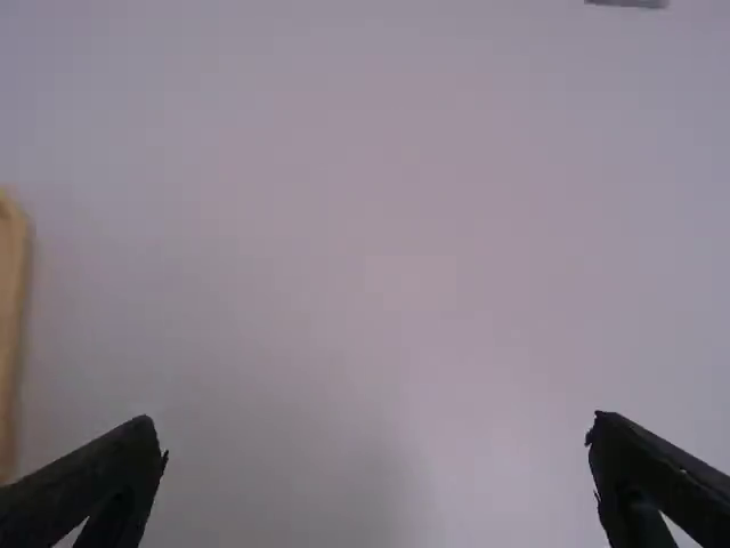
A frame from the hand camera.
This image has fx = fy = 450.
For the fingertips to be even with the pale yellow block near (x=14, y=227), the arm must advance 9.0 centimeters.
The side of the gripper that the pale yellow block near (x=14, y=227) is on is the left.
